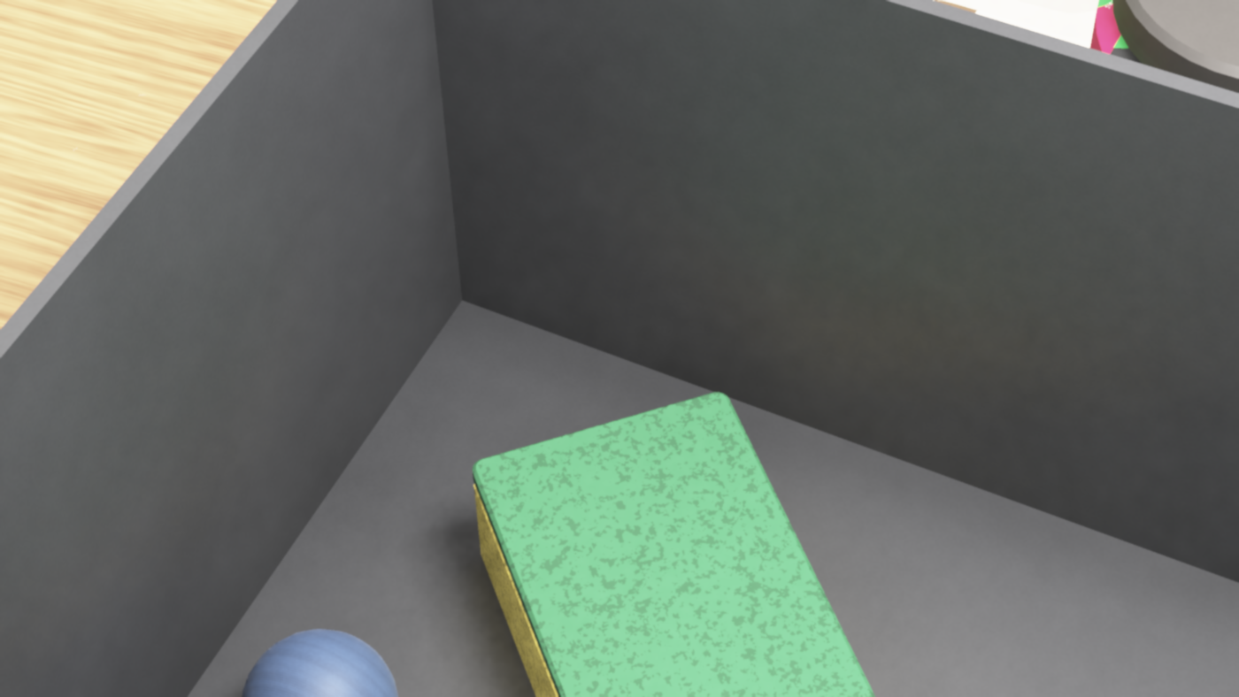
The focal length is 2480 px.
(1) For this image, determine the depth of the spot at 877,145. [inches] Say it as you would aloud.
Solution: twenty-four inches
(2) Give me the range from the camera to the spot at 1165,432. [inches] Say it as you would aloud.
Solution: twenty-five inches
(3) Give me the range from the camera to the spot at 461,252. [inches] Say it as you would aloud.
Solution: twenty-eight inches
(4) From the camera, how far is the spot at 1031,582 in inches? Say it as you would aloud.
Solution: twenty-six inches
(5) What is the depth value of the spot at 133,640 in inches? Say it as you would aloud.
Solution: twenty-four inches
